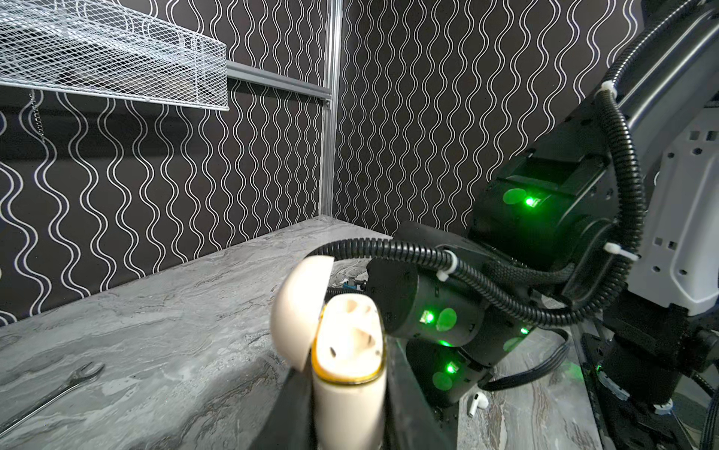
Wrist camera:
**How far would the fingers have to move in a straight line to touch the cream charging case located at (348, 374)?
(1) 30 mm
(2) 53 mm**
1

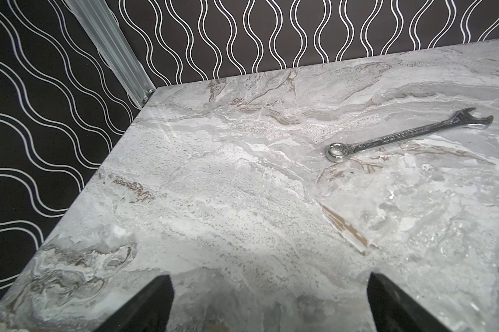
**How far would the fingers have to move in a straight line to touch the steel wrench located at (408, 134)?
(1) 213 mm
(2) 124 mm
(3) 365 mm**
1

